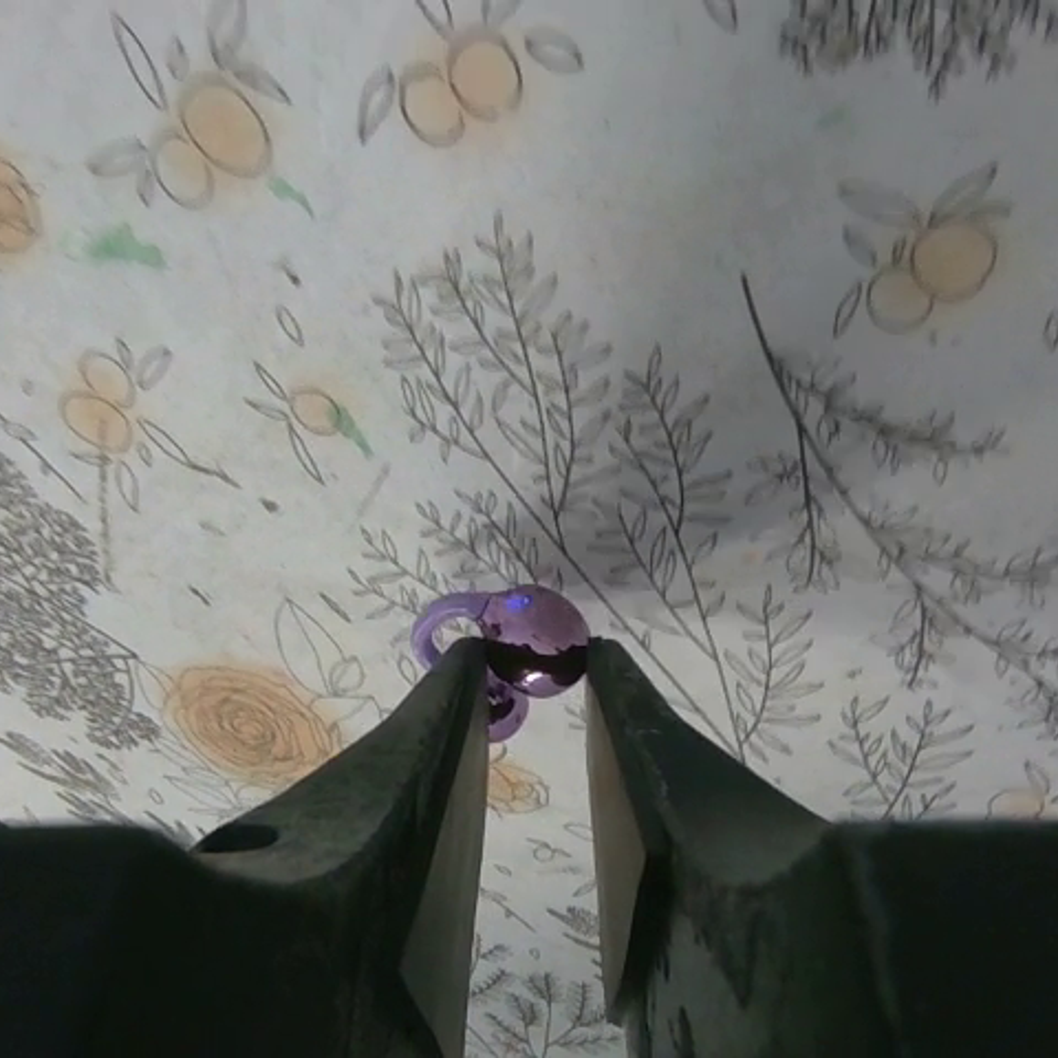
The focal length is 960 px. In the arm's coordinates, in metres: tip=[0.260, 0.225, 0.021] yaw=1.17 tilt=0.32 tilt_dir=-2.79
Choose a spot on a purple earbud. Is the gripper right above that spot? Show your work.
Purple earbud: pixel (536, 633)
Spot straight below the gripper: (541, 645)
Error right in the image ≈ 0.000 m
Error up in the image ≈ 0.001 m
Image right, in the arm's axes = (cos(yaw), sin(yaw)) = (cos(1.17), sin(1.17)) = (0.390, 0.921)
Image up, in the arm's axes = (-sin(yaw), cos(yaw)) = (-0.921, 0.390)
Move = error right · image right + error up · image up = 0.000 · (0.390, 0.921) + 0.001 · (-0.921, 0.390) = (-0.001, 0.000) m
Target = tip + move = (0.260, 0.225) + (-0.001, 0.000) = (0.259, 0.225) m
Length of the move = √((-0.001)² + 0.000²) = 0.001 m
Lined up (within 0.02 m)? 0.001 < 0.02, so yes
